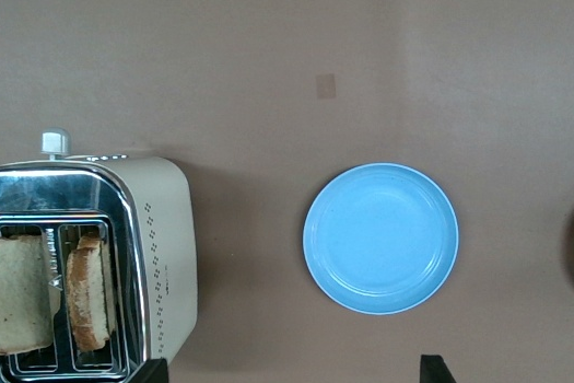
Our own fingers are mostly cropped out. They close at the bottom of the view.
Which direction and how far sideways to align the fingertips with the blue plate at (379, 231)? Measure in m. right by 0.083 metres
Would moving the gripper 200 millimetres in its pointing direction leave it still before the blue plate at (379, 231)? yes
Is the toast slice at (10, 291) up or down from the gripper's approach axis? down
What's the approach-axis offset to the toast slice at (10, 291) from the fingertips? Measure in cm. 19.4 centimetres
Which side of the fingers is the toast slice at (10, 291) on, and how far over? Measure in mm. left by 259 millimetres
